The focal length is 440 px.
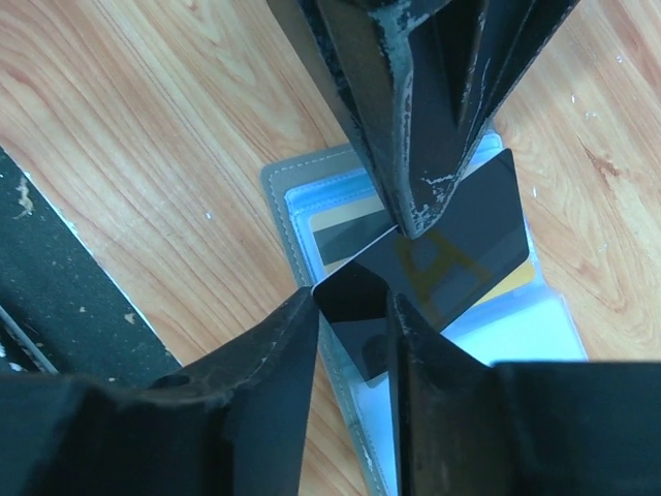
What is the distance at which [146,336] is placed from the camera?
159 mm

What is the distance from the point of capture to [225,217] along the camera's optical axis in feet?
0.542

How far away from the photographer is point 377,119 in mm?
95

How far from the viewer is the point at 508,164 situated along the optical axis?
0.545 feet

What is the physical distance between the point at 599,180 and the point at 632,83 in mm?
60

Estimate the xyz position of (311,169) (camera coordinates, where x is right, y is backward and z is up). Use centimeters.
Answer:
(-0.7, -16.9, 2.9)

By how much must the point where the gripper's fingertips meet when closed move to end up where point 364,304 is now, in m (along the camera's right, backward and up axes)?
(0.004, 0.001, -0.002)

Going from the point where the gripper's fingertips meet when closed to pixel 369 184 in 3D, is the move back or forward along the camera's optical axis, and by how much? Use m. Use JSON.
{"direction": "forward", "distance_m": 0.019}

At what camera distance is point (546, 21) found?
101 millimetres

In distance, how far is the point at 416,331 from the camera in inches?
4.02

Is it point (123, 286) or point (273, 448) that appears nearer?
point (273, 448)

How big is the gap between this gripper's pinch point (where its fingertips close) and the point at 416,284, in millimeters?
24

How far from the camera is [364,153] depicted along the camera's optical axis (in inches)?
4.68

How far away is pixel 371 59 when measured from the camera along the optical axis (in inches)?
3.10

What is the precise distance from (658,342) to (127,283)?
238mm

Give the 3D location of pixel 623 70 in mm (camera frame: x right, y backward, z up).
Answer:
(152, -216, 92)

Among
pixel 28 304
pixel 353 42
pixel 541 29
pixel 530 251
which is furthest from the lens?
pixel 530 251

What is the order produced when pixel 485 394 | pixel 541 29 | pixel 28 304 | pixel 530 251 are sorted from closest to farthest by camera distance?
pixel 485 394
pixel 541 29
pixel 28 304
pixel 530 251

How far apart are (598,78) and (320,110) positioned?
0.481ft

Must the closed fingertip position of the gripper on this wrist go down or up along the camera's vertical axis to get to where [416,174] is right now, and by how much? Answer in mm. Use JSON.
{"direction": "up", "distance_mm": 37}

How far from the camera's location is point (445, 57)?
0.317 ft

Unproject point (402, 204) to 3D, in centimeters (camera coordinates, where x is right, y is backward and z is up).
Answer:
(2.0, -12.2, 1.2)

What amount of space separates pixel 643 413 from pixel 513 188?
0.150 meters

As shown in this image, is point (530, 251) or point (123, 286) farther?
point (530, 251)

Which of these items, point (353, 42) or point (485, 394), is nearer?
point (485, 394)

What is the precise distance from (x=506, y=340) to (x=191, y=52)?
0.162 m

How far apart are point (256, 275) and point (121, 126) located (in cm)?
7.0
